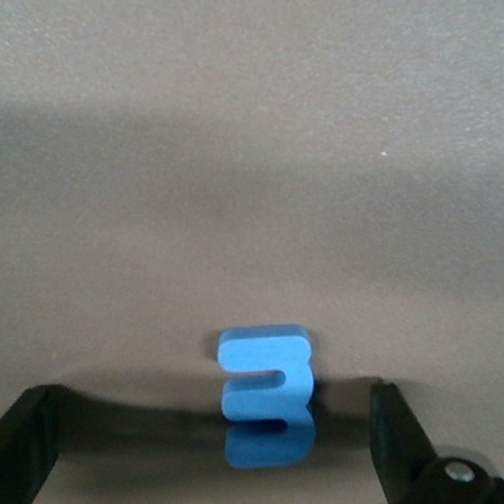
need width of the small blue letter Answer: about 1 inch
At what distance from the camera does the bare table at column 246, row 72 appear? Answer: about 5 inches
